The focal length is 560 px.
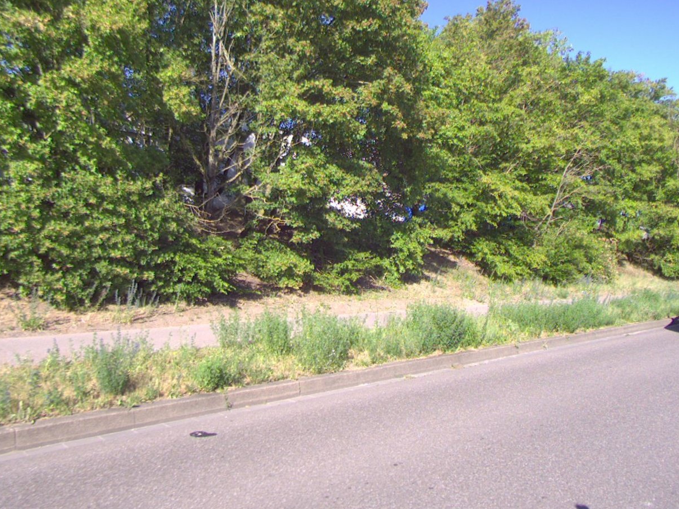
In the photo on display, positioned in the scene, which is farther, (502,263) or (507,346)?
(502,263)

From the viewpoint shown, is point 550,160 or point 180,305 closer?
point 180,305

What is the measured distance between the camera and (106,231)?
32.1 ft

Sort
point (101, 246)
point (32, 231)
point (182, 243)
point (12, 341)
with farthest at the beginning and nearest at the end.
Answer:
point (182, 243) → point (101, 246) → point (32, 231) → point (12, 341)

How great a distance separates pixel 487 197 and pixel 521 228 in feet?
14.5

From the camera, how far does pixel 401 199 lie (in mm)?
16983

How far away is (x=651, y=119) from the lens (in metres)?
32.1

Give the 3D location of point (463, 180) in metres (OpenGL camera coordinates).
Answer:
(5.09, 2.96, -23.56)

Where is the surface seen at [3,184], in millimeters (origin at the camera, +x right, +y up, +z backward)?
(-5394, 1078, -8510)

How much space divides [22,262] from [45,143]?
2.31 meters

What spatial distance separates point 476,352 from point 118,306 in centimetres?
612

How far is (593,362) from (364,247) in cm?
831

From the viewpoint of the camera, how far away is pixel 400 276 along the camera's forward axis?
16894 millimetres

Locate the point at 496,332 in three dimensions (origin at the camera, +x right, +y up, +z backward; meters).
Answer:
(2.70, -1.29, -9.93)

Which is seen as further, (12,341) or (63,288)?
(63,288)

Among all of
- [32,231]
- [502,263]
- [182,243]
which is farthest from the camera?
[502,263]

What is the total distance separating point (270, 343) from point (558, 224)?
21.3m

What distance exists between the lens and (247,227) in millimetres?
14177

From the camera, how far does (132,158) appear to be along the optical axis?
9.38 m

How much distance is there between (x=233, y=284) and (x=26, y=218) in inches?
163

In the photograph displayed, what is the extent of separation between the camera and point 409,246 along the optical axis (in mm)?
15985

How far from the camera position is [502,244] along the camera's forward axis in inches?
840

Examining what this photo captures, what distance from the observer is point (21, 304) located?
8914 mm
